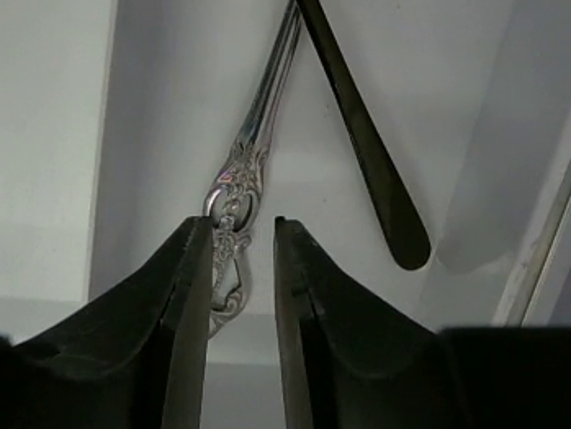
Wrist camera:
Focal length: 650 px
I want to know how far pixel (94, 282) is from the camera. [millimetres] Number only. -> 185
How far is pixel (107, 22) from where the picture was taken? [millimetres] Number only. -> 151
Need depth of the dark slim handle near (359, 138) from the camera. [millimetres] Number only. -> 174
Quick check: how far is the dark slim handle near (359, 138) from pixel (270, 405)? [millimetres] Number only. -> 99
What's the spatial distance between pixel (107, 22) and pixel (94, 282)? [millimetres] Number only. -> 75
